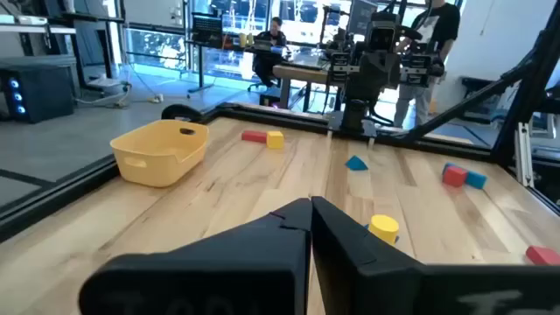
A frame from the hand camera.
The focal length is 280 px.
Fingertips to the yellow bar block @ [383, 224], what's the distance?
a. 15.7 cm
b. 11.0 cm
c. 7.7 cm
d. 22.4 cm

d

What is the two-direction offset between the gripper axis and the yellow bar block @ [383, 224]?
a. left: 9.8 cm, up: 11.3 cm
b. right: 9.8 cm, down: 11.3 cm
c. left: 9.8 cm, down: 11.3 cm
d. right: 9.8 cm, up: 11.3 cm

b

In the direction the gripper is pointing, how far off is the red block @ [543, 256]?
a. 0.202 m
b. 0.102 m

a

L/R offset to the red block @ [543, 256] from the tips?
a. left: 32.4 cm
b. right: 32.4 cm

b

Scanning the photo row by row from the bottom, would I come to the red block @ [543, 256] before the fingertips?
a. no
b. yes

b

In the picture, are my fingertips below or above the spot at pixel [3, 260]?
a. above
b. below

a

